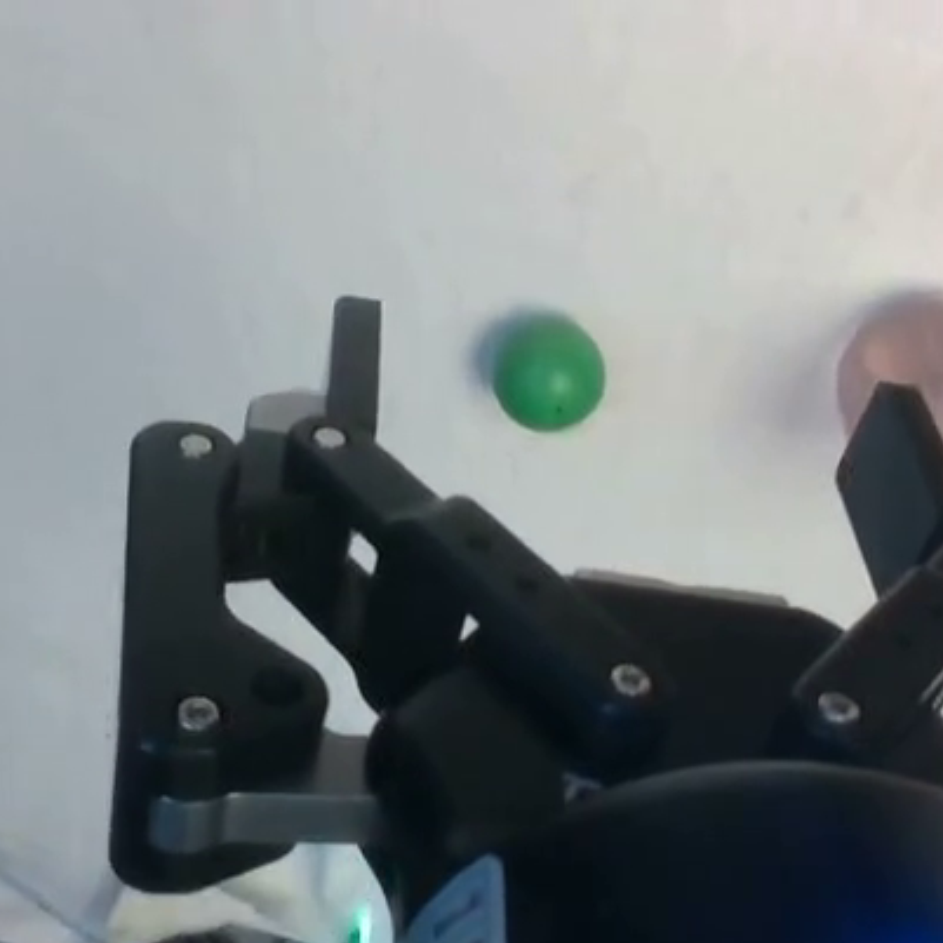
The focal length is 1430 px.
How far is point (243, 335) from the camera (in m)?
0.569
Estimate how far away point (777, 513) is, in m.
0.624
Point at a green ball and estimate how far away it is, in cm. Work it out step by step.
Position in the image: (549, 365)
Edges: (549, 316), (549, 431)
Apparent size = 431 − 316 = 115 px
Physical size ≈ 4.4 cm
Depth = focal length × physical size ÷ apparent size = 1430 × 4.4 ÷ 115 = 54.7 cm
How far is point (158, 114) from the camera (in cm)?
50.4
